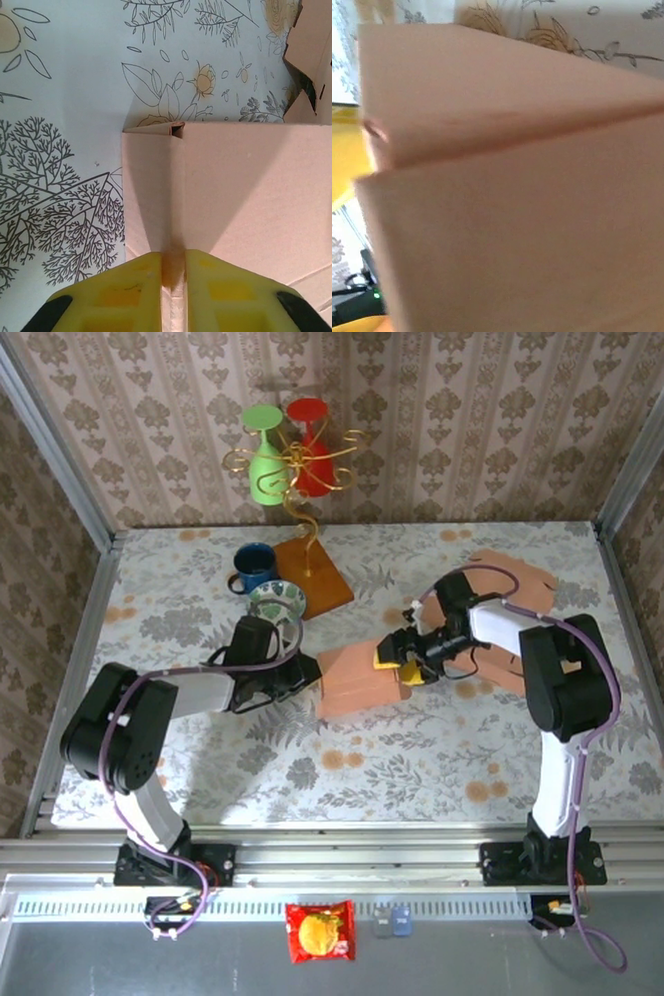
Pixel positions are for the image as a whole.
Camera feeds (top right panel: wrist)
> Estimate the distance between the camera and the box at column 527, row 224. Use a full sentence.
The distance between the lens and the box at column 527, row 224 is 61 millimeters.
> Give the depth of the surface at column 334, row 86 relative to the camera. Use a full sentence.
The camera sees the surface at column 334, row 86 at a depth of 427 millimeters.
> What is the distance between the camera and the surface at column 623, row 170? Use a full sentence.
The distance between the lens and the surface at column 623, row 170 is 62 millimeters.
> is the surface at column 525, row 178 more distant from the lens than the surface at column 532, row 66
nope
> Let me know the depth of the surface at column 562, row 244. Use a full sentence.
The surface at column 562, row 244 sits 64 millimeters from the camera.
